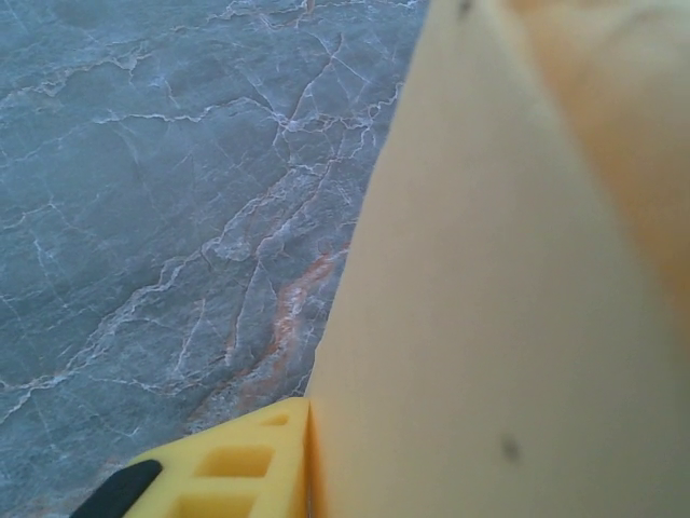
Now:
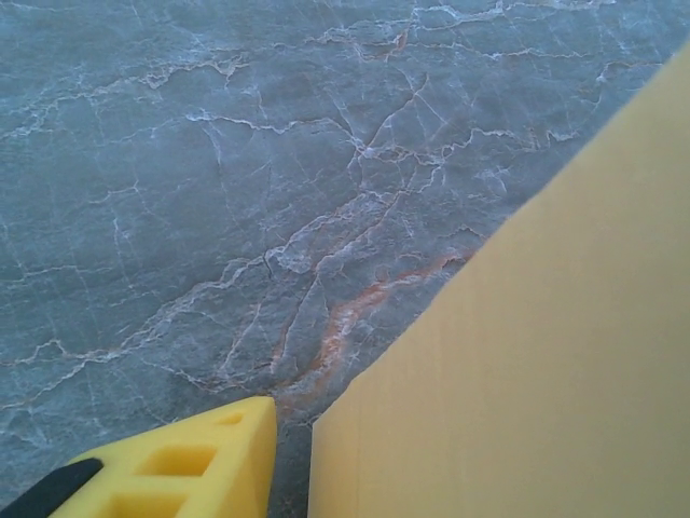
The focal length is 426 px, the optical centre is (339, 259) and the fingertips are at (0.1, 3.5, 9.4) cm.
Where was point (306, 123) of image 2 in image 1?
[222, 106]
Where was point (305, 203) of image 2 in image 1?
[235, 189]
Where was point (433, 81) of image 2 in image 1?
[349, 40]
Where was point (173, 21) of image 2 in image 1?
[59, 19]
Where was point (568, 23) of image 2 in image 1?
out of view
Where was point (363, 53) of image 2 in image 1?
[272, 23]
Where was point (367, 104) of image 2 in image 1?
[283, 75]
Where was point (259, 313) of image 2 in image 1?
[205, 308]
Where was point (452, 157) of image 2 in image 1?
[379, 115]
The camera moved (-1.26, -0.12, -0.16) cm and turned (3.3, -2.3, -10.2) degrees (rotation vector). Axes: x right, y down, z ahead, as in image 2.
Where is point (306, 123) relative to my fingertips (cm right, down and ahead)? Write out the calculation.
Match in image 1: (222, 106)
Lens distortion: small
Corrected for the turn = (222, 106) rotated by (-3.3, 2.3, 10.2) degrees = (268, 118)
Shift in x = 268 - 306 = -38 px
Pixels from centre = 268 - 339 = -71 px
Depth = (focal length * move right - pixels from centre * move ahead) / shift = (426 * (-1.26) - (-71) * (-0.16)) / (-38) = (-536.76 - 11.36) / (-38) = -548.12 / (-38) = 14.4 cm
Right of the camera = (x - centre x) * depth / focal length = (306 - 339) * 14.4 / 426 = -1.1 cm
Down from the camera = (y - centre y) * depth / focal length = (123 - 259) * 14.4 / 426 = -4.6 cm
From the fingertips = (right, down, depth) - fingertips = (-1.1, -4.6, 14.4) - (0.1, 3.5, 9.4) = (-1.2, -8.1, 5.0) cm
Between the fingers? no
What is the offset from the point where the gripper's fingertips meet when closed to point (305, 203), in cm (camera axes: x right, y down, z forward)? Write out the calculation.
Match in image 1: (235, 189)
Lens distortion: small
Corrected for the turn = (235, 189) rotated by (-3.3, 2.3, 10.2) degrees = (265, 199)
Shift in x = 265 - 305 = -40 px
Pixels from centre = 265 - 339 = -74 px
Depth = (focal length * move right - pixels from centre * move ahead) / shift = (426 * (-1.26) - (-74) * (-0.16)) / (-40) = (-536.76 - 11.84) / (-40) = -548.6 / (-40) = 13.7 cm
Right of the camera = (x - centre x) * depth / focal length = (305 - 339) * 13.7 / 426 = -1.1 cm
Down from the camera = (y - centre y) * depth / focal length = (203 - 259) * 13.7 / 426 = -1.8 cm
From the fingertips = (right, down, depth) - fingertips = (-1.1, -1.8, 13.7) - (0.1, 3.5, 9.4) = (-1.2, -5.3, 4.3) cm
Between the fingers? no
